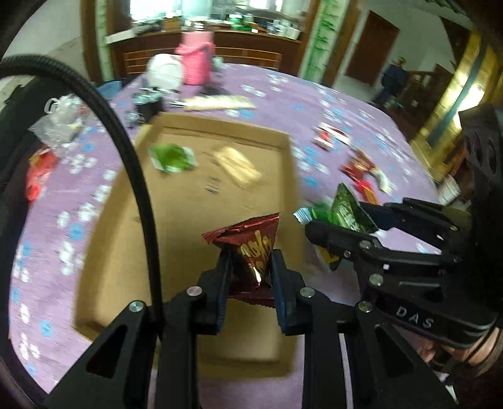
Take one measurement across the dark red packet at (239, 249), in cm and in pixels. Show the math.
True size ≈ 4.6 cm
Opposite edges: (236, 298), (241, 221)
Size in the image = sqrt((241 - 236)^2 + (298 - 221)^2) = 77 px
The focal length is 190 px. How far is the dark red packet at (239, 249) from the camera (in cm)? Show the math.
Depth = focal length * true size / size in the image = 190 * 4.6 / 77 = 11.4 cm
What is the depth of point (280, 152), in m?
0.289
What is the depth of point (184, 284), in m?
0.171
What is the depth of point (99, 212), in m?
0.154
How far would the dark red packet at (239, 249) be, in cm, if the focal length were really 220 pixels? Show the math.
Depth = focal length * true size / size in the image = 220 * 4.6 / 77 = 13.1 cm
